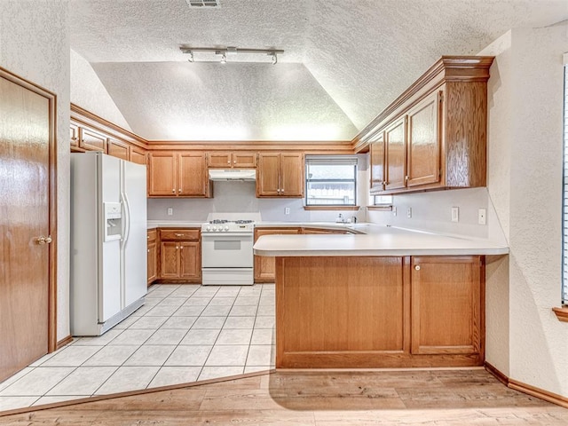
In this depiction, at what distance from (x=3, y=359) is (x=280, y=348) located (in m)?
1.86

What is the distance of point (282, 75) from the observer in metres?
3.96

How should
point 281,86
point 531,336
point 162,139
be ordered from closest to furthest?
point 531,336, point 281,86, point 162,139

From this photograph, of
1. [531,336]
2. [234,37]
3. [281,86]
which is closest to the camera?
[531,336]

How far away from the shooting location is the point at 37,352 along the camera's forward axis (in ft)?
7.57

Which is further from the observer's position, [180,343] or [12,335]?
[180,343]

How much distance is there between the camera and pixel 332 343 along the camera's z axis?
2135mm

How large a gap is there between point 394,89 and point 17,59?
324 centimetres

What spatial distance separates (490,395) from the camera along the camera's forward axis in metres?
1.87

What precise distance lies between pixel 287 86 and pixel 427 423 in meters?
3.89

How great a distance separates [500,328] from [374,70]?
8.33 feet

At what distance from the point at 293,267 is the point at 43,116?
228cm

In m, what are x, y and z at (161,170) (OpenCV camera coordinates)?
(-1.97, -0.68, 4.84)

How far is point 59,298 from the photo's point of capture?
8.28 feet

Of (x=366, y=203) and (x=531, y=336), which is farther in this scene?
(x=366, y=203)

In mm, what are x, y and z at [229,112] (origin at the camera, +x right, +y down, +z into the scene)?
(-826, -1524, 4531)

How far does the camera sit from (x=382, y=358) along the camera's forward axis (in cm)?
214

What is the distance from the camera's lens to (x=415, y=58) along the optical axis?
259 cm

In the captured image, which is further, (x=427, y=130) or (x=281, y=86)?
(x=281, y=86)

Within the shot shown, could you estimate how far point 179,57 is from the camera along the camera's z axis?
3576 mm

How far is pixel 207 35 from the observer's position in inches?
124

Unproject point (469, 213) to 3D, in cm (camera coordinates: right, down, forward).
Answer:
(145, 0, 233)

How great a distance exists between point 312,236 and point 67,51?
269cm
